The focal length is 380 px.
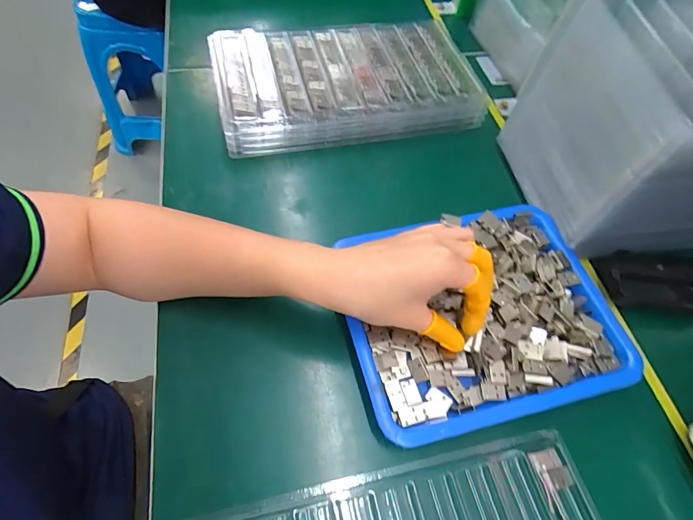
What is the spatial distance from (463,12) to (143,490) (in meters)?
0.767

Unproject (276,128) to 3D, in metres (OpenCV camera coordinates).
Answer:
(-0.073, -0.136, 0.402)

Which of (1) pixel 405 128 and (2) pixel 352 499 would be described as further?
(1) pixel 405 128

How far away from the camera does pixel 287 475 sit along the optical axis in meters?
0.260

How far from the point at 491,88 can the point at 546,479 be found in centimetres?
46.0

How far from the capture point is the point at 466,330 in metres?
0.296

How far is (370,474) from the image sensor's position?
0.267m

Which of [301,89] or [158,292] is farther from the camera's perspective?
[301,89]

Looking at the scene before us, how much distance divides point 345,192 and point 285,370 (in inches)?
7.59

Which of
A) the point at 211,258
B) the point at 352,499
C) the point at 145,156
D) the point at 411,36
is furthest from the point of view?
the point at 145,156

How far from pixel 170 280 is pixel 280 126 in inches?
7.75

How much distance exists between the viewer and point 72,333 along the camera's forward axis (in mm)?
1055

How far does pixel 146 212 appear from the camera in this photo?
11.72 inches

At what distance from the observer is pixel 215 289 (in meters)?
0.300

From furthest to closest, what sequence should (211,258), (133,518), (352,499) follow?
1. (133,518)
2. (211,258)
3. (352,499)

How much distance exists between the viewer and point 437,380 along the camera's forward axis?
0.978 feet

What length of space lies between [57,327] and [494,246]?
1.185 meters

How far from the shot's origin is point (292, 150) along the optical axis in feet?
1.398

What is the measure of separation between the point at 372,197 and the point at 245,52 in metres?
0.226

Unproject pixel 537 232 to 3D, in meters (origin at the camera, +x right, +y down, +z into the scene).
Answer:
(0.176, -0.025, 0.369)

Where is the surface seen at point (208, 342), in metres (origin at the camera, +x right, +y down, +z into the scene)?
(-0.113, 0.068, 0.306)

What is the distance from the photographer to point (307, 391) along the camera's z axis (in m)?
0.298

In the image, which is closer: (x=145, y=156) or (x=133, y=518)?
(x=133, y=518)
